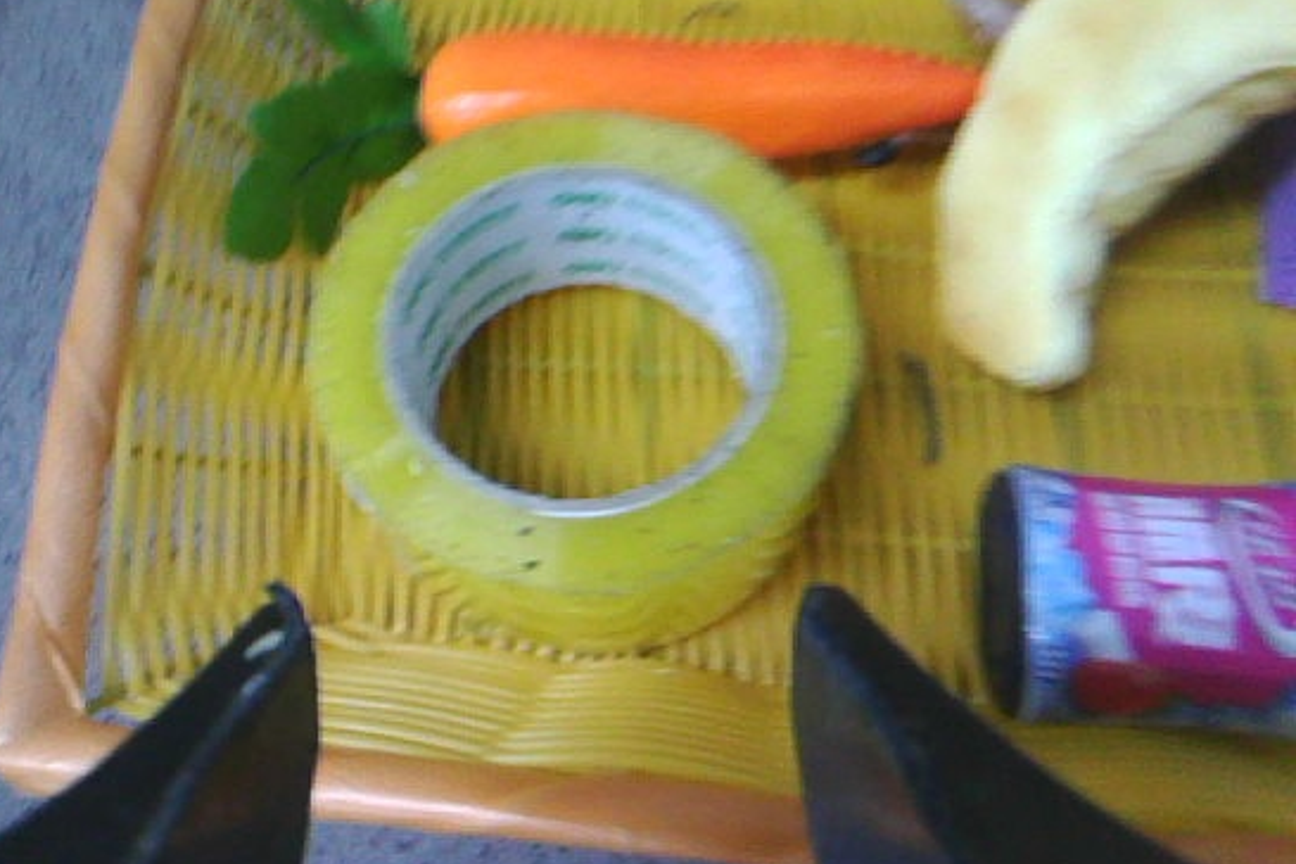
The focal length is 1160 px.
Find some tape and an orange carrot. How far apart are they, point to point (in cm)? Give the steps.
Tape: pixel (540, 205), depth: about 26.7 cm
Orange carrot: pixel (786, 98), depth: about 28.5 cm
Difference in the image plane: about 6.7 cm
Depth difference = 28.5 - 26.7 = 1.8 cm
Total distance = sqrt(difference in the image plane^2 + depth difference^2) = sqrt(6.7^2 + 1.8^2) = 6.9 cm
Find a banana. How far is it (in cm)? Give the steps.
Position in the image: (1140, 62)
Edge pixels: (1013, 26), (1195, 170)
Size in pixels = sqrt((1195 - 1013)^2 + (170 - 26)^2) = 232 px
True size: about 5.2 cm
Distance from the camera = focal length * true size / size in pixels = 1160 * 5.2 / 232 = 26.0 cm
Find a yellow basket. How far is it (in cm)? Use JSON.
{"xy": [186, 490], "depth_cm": 24.4}
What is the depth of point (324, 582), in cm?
26.1
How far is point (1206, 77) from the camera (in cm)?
23.3
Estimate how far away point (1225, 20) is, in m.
0.23
